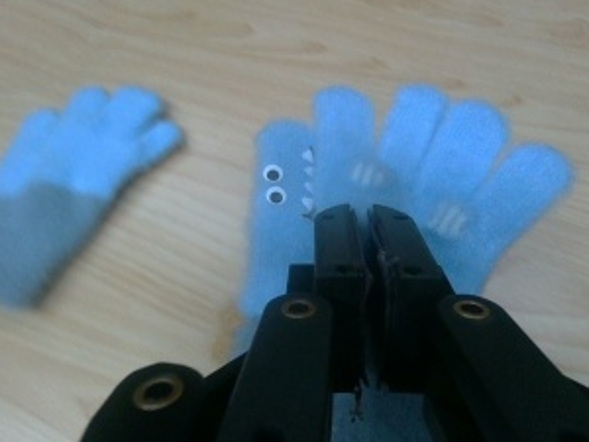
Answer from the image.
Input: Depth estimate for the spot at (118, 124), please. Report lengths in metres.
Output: Somewhere near 0.220 metres.
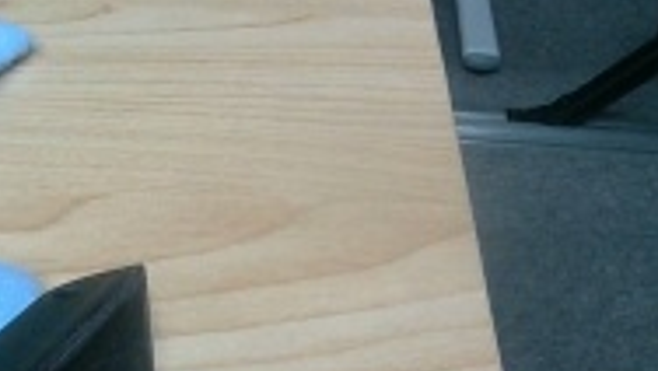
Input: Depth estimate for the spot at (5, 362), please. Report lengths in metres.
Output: Somewhere near 0.072 metres.
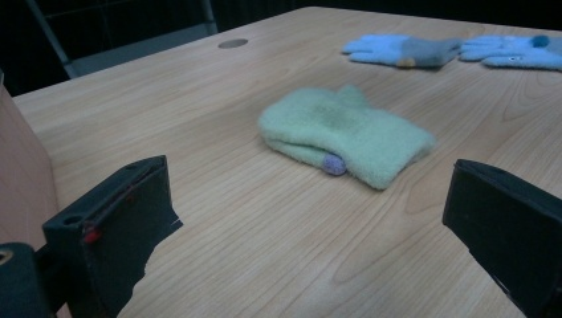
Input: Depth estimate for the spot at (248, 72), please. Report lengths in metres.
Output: Somewhere near 0.352 metres.
